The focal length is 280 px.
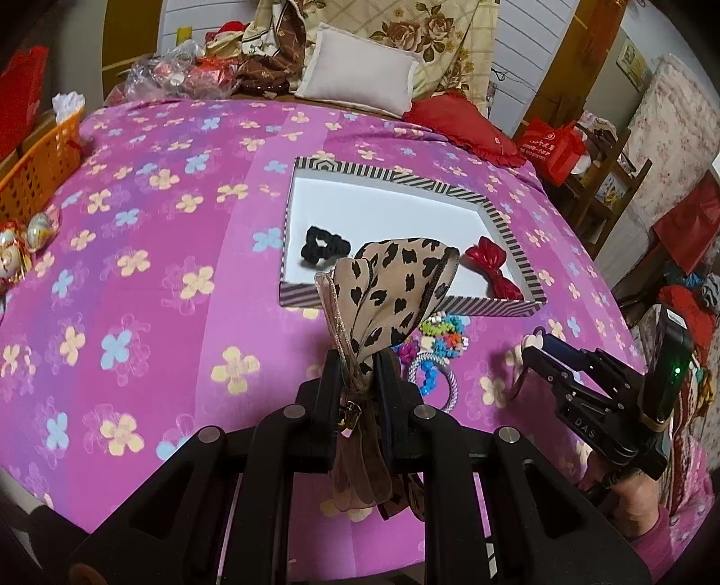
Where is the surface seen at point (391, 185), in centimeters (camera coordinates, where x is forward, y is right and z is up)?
(40.2, 5.3, 16.8)

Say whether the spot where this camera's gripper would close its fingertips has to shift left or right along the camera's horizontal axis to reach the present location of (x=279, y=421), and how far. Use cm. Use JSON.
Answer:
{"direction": "left", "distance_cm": 2.1}

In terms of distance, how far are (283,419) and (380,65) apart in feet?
3.61

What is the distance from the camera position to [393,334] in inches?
4.30

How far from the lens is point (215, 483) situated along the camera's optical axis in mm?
50

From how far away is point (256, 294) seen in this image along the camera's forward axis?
24.9 cm

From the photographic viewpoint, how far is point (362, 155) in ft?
1.57

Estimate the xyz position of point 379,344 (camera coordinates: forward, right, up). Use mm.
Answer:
(110, 9, -20)

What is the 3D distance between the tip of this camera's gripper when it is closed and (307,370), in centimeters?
10.3

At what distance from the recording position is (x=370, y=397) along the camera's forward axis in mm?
113

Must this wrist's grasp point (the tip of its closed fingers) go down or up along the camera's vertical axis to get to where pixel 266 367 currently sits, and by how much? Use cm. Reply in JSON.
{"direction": "down", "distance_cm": 2.5}

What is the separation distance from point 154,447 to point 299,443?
0.18m

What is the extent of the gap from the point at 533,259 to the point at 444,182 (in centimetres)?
23.0

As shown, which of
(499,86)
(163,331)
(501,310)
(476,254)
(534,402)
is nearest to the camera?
(163,331)

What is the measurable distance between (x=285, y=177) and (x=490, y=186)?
1.578ft

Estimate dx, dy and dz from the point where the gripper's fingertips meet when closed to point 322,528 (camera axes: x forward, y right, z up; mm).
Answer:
(16, -24, -134)

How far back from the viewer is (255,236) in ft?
0.96

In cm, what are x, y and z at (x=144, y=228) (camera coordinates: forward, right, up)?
(25.6, -25.6, 8.0)

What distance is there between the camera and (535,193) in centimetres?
68.4

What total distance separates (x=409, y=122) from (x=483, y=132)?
9.65 inches

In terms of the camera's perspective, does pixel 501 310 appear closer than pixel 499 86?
Yes

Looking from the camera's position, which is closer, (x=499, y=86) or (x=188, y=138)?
(x=188, y=138)

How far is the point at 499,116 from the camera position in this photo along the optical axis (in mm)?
1050

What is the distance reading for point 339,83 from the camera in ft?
2.40

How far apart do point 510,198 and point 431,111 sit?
1.409 ft

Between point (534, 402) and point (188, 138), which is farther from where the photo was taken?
point (188, 138)

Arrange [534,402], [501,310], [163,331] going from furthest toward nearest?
[501,310]
[534,402]
[163,331]
